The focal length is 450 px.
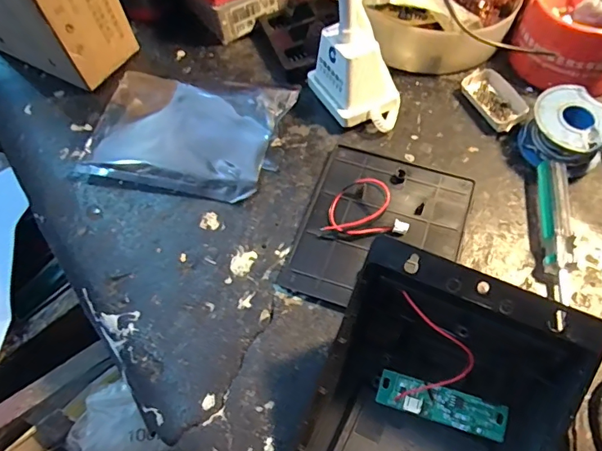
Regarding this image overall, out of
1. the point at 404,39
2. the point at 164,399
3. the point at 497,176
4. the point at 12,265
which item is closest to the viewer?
the point at 164,399

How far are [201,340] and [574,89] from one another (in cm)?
27.7

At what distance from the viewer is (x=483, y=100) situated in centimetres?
31.9

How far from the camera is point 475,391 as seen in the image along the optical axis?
0.21m

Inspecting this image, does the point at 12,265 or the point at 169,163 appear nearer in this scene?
the point at 169,163

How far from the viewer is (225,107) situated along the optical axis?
307 millimetres

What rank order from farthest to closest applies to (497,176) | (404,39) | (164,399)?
1. (404,39)
2. (497,176)
3. (164,399)

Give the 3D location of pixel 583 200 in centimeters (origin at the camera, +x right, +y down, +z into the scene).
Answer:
(17.8, -1.6, 27.4)

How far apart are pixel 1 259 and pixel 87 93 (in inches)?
5.78

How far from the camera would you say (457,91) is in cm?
32.6

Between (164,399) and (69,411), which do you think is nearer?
(164,399)

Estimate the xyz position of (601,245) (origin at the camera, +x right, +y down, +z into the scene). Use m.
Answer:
(0.178, 0.012, 0.254)

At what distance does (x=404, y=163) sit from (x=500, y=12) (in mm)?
142

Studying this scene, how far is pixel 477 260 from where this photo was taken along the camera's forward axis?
0.835 ft

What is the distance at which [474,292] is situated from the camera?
0.17 metres

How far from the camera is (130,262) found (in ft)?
0.92

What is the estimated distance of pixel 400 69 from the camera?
0.33m

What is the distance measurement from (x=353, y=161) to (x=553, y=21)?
0.554ft

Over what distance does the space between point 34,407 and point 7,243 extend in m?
0.13

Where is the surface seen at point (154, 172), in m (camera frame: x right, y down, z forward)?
(-0.094, -0.033, 0.301)

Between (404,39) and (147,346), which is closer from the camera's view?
(147,346)

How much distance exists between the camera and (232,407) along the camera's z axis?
0.23 m

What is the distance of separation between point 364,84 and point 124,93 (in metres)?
0.17
